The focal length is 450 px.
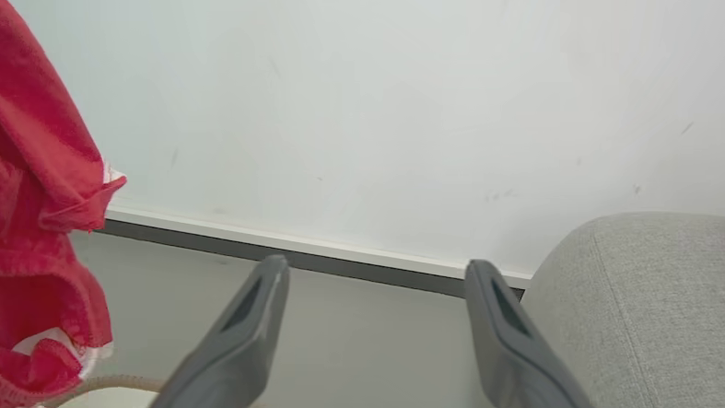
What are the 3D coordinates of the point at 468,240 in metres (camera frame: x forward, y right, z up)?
(0.760, 0.180, -0.063)

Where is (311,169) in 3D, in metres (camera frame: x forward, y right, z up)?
(0.772, -0.088, 0.057)

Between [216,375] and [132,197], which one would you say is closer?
[216,375]

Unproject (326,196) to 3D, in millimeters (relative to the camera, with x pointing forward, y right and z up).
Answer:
(789, -65, 13)

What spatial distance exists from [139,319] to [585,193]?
2.469 feet

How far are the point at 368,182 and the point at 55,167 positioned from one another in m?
0.540

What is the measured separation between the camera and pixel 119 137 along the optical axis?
83.8cm

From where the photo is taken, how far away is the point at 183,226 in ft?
2.911

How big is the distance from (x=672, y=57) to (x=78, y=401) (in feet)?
2.608

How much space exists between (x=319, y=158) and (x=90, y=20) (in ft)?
1.381

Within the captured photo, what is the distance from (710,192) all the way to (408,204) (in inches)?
17.73

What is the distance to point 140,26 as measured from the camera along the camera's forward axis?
72.8 cm

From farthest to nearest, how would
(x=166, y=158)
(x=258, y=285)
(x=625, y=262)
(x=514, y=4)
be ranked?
1. (x=166, y=158)
2. (x=514, y=4)
3. (x=625, y=262)
4. (x=258, y=285)

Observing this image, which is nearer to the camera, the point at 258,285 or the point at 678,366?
the point at 258,285

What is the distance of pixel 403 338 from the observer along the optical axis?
72.8 cm

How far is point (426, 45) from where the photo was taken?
634 millimetres

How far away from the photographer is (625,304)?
32.0 centimetres

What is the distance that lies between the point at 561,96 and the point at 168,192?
70.4 cm

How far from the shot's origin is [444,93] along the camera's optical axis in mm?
657

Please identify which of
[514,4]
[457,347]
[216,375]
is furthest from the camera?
[457,347]

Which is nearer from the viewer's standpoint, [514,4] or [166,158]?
[514,4]

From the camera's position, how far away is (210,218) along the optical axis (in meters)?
0.876

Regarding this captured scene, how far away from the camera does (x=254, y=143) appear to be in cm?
77.5
